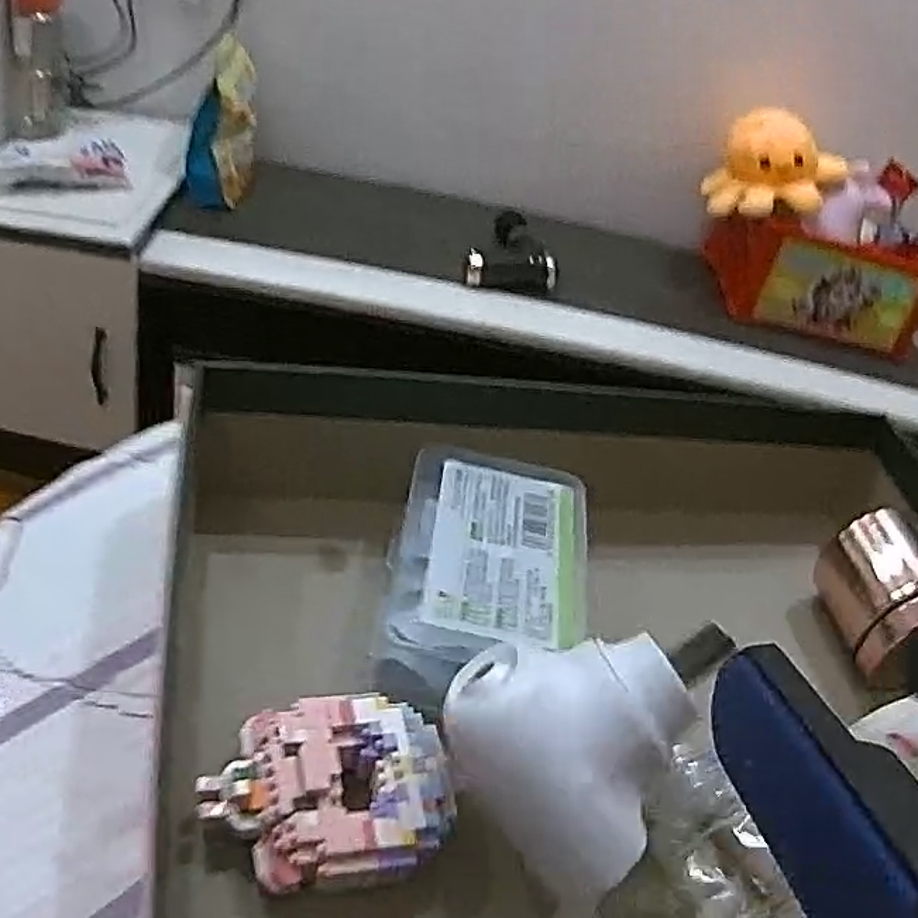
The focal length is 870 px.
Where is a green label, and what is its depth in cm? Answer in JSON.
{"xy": [488, 561], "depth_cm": 25.2}
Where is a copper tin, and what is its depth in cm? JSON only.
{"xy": [890, 590], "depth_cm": 25.7}
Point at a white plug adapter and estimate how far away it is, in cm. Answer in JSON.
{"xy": [566, 759], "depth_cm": 18.1}
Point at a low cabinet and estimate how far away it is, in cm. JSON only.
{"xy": [509, 308], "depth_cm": 106.1}
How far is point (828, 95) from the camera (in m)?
1.14
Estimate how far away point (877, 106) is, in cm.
112.9
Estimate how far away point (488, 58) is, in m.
1.19
